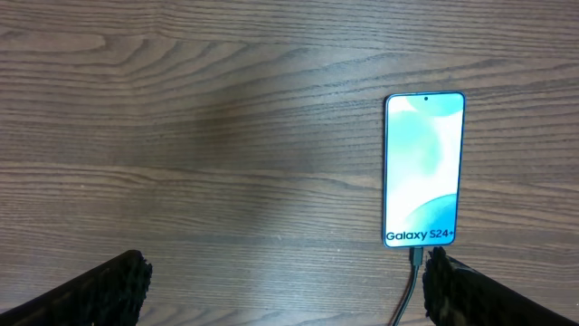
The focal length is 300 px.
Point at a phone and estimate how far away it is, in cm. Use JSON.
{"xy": [422, 114], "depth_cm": 27.7}
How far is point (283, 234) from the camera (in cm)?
31.1
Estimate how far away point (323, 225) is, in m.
0.310
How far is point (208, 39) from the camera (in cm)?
26.9
